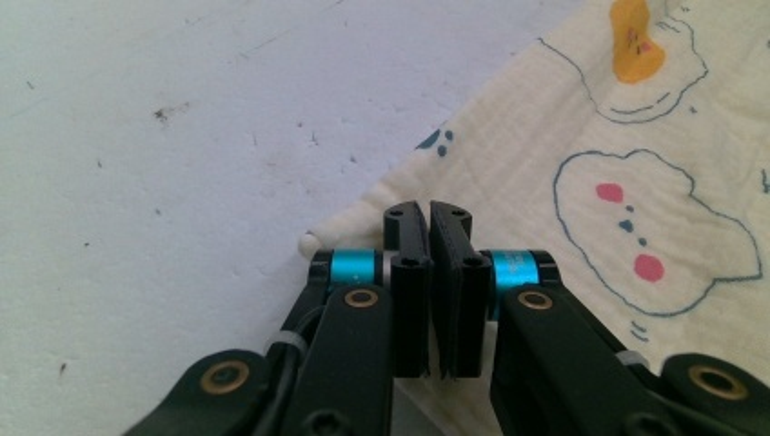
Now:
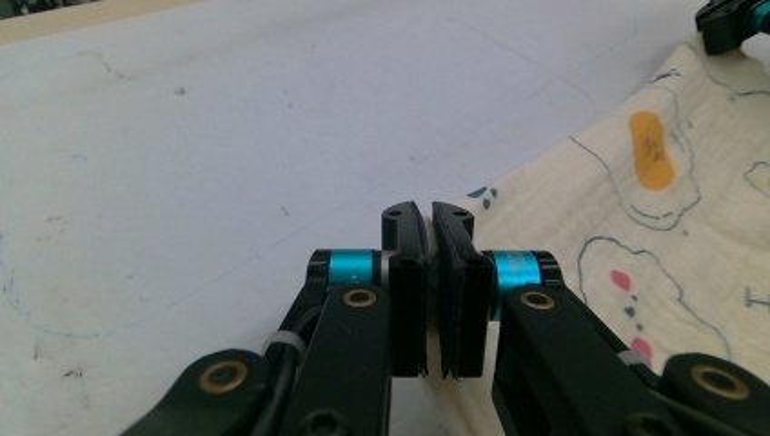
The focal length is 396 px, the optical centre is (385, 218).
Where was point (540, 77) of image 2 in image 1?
out of view
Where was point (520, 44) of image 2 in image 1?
out of view
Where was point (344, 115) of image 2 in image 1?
out of view
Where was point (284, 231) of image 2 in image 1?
[29, 104]
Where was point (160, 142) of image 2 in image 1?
out of view
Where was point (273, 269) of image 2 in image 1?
[8, 139]
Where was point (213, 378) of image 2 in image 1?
on the gripper
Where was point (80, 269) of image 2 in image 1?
out of view
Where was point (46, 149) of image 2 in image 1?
out of view
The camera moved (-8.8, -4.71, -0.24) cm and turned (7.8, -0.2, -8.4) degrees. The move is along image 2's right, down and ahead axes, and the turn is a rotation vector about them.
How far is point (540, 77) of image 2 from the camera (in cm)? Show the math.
Same point in image 1: out of view, so can't triangulate
Depth ≈ 24.9 cm
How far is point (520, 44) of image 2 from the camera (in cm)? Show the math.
Same point in image 1: out of view, so can't triangulate
Depth ≈ 27.4 cm
